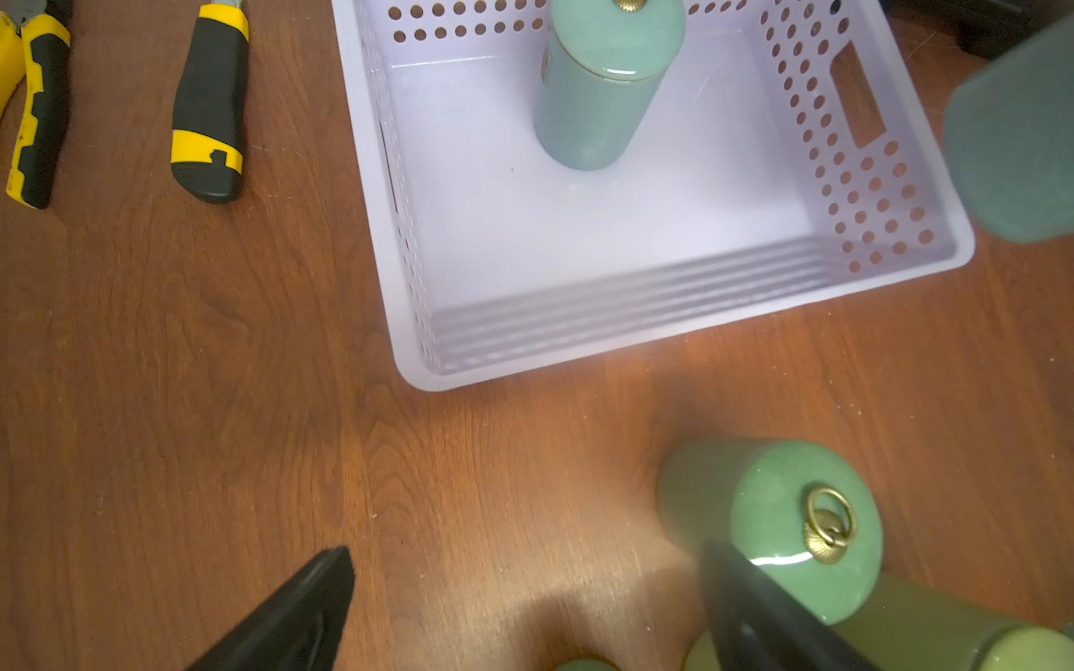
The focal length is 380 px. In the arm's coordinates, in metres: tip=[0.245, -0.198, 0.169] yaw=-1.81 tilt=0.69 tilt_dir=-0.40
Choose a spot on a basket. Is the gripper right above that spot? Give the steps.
Basket: pixel (766, 203)
Where the gripper would land: (499, 475)
Error right in the picture ≈ 0.214 m
Error up in the picture ≈ 0.194 m
Picture right, in the arm's axes = (cos(yaw), sin(yaw)) = (cos(-1.81), sin(-1.81)) = (-0.237, -0.972)
Picture up, in the arm's axes = (-sin(yaw), cos(yaw)) = (0.972, -0.237)
Move = error right × picture right + error up × picture up = 0.214 × (-0.237, -0.972) + 0.194 × (0.972, -0.237) = (0.138, -0.254) m
Target = tip + move = (0.245, -0.198) + (0.138, -0.254) = (0.383, -0.452) m
Length of the move = √(0.138² + (-0.254)²) = 0.289 m
Lined up (within 0.02 m)? 0.289 ≥ 0.02, so no
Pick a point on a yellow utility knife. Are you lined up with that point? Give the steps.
Yellow utility knife: pixel (210, 96)
Where the gripper would land: (499, 475)
Error right in the picture ≈ -0.196 m
Error up in the picture ≈ 0.235 m
Picture right, in the arm's axes = (cos(yaw), sin(yaw)) = (cos(-1.81), sin(-1.81)) = (-0.237, -0.972)
Picture up, in the arm's axes = (-sin(yaw), cos(yaw)) = (0.972, -0.237)
Move = error right × picture right + error up × picture up = -0.196 × (-0.237, -0.972) + 0.235 × (0.972, -0.237) = (0.275, 0.135) m
Target = tip + move = (0.245, -0.198) + (0.275, 0.135) = (0.520, -0.063) m
Length of the move = √(0.275² + 0.135²) = 0.306 m
Lined up (within 0.02 m)? 0.306 ≥ 0.02, so no
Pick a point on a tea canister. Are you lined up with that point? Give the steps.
Tea canister: pixel (613, 47)
Where the gripper would land: (499, 475)
Error right in the picture ≈ 0.057 m
Error up in the picture ≈ 0.223 m
Picture right, in the arm's axes = (cos(yaw), sin(yaw)) = (cos(-1.81), sin(-1.81)) = (-0.237, -0.972)
Picture up, in the arm's axes = (-sin(yaw), cos(yaw)) = (0.972, -0.237)
Move = error right × picture right + error up × picture up = 0.057 × (-0.237, -0.972) + 0.223 × (0.972, -0.237) = (0.203, -0.108) m
Target = tip + move = (0.245, -0.198) + (0.203, -0.108) = (0.448, -0.306) m
Length of the move = √(0.203² + (-0.108)²) = 0.230 m
Lined up (within 0.02 m)? 0.230 ≥ 0.02, so no
